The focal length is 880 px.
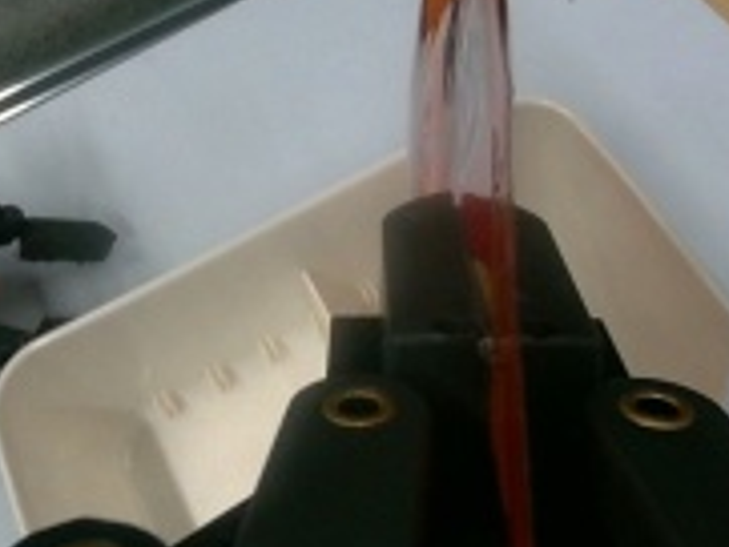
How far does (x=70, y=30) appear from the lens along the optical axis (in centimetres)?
135.2

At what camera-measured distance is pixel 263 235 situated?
1.052 ft

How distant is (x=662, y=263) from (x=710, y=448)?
10.09 inches

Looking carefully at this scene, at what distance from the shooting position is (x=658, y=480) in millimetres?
65

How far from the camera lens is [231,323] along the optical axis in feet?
1.183

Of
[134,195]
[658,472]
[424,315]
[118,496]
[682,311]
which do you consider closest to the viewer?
[658,472]

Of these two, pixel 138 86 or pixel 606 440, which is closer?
pixel 606 440

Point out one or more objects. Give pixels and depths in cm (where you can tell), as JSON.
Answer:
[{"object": "bag", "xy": [465, 10]}, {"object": "tray", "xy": [654, 247], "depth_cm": 31.0}]

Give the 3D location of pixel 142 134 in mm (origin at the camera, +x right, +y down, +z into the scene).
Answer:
(-117, -74, 459)

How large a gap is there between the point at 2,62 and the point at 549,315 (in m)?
1.429

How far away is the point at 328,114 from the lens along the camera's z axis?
1.476 feet

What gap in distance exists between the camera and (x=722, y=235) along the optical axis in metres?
0.396

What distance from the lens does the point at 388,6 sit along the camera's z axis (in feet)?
1.558

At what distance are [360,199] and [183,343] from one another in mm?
94

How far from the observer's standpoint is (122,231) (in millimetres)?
436

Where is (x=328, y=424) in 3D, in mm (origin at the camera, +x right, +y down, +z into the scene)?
(-3, 12, 71)

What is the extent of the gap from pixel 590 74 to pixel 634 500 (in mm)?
406
